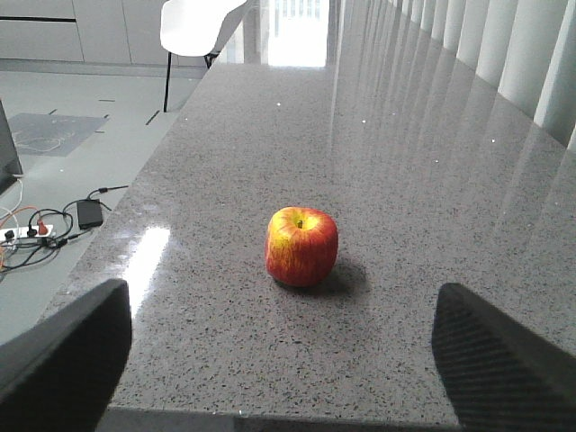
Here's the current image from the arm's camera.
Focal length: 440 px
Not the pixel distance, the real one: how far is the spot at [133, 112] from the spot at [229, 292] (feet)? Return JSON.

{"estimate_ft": 10.0}

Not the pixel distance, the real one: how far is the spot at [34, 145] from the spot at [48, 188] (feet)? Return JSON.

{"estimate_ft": 1.9}

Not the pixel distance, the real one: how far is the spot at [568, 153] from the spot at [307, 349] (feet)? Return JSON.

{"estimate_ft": 1.9}

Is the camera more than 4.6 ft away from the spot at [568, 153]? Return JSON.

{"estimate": false}

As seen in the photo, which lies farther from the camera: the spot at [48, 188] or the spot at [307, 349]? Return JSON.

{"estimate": "spot at [48, 188]"}

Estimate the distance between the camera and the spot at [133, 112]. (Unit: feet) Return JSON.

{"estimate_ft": 10.5}

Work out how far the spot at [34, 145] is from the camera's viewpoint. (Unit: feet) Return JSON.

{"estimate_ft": 8.8}

